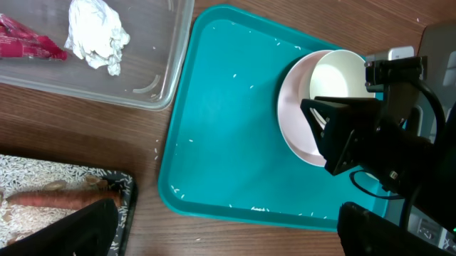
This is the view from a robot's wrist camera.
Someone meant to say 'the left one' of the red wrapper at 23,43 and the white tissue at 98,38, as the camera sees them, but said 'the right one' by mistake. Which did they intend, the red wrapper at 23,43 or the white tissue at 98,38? the red wrapper
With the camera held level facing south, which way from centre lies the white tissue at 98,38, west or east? east
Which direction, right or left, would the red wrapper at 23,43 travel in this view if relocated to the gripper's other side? right
